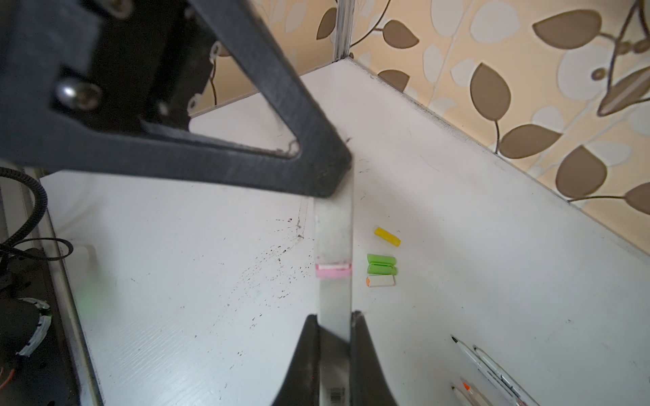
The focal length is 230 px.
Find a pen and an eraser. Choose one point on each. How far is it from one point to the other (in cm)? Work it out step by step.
Pen: pixel (493, 365), depth: about 28.1 cm
Eraser: pixel (375, 281), depth: about 32.2 cm
Difference in the image plane: about 16.0 cm
Depth difference = 32.2 - 28.1 = 4.1 cm
Straight-line distance = sqrt(difference in the image plane^2 + depth difference^2) = sqrt(16.0^2 + 4.1^2) = 16.5 cm
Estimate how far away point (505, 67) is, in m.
0.448
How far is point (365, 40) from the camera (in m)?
0.651
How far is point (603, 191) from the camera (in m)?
0.426
